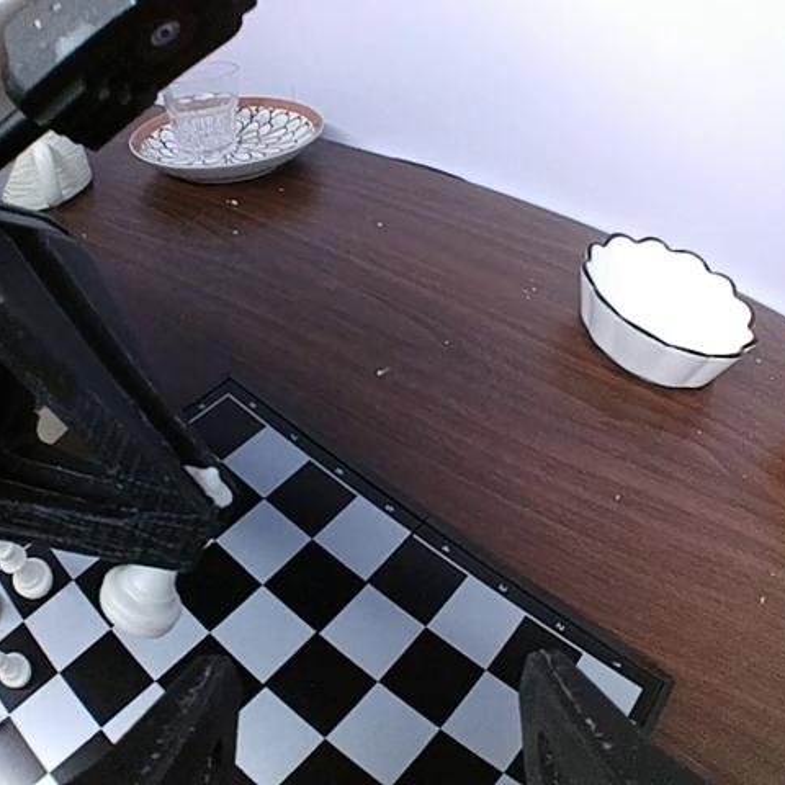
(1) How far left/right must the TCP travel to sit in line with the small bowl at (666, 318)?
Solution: 226 mm right
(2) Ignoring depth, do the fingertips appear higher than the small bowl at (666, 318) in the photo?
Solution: no
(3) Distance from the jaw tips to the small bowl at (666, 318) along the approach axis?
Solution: 315 mm
